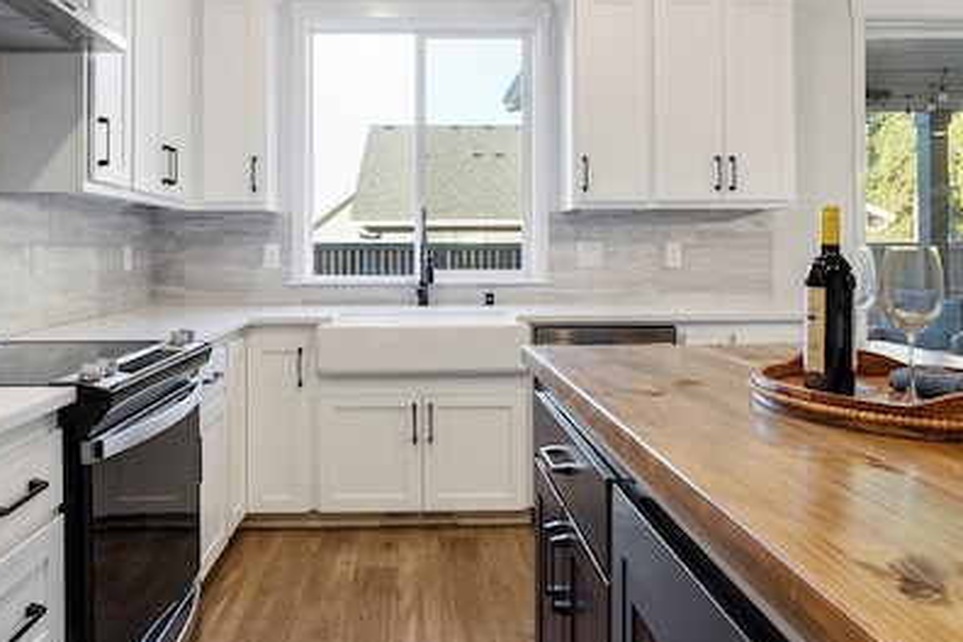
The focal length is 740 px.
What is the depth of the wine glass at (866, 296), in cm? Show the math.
Opposite edges: (859, 245), (863, 347)
Actual size: about 17.1 cm
Size in pixels = sqrt((863 - 859)^2 + (347 - 245)^2) = 102 px
Depth = focal length * actual size / size in pixels = 740 * 17.1 / 102 = 124.1 cm
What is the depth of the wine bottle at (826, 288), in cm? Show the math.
Opposite edges: (829, 205), (828, 392)
Actual size: about 28.7 cm
Size in pixels = sqrt((829 - 828)^2 + (392 - 205)^2) = 187 px
Depth = focal length * actual size / size in pixels = 740 * 28.7 / 187 = 113.6 cm
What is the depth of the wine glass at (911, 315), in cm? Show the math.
Opposite edges: (911, 245), (911, 401)
Actual size: about 23.8 cm
Size in pixels = 401 - 245 = 156 px
Depth = focal length * actual size / size in pixels = 740 * 23.8 / 156 = 112.9 cm
